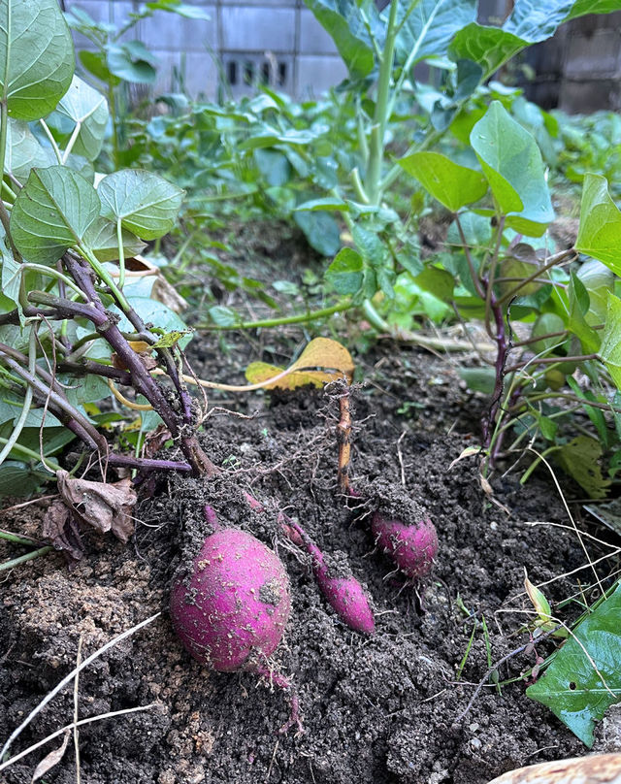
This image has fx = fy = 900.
What's the z-distance of the yellow leaf at (x=307, y=361) from the camera? In centimeters, please. Round it.

~78cm

Straight-line distance, the medium purple sweet potato at (x=407, y=543) to the withered leaf at (x=100, y=504)? In centimeters, please. Round it.

~22cm

how much deeper in the frame is the green stalk at (x=280, y=321) than the withered leaf at (x=100, y=504)
In centimeters, please. Round it.

~35cm

What depth would a depth sensor at the camera report for the purple sweet potato at (x=232, y=603)? In centimeters, please. Round it.

~58cm

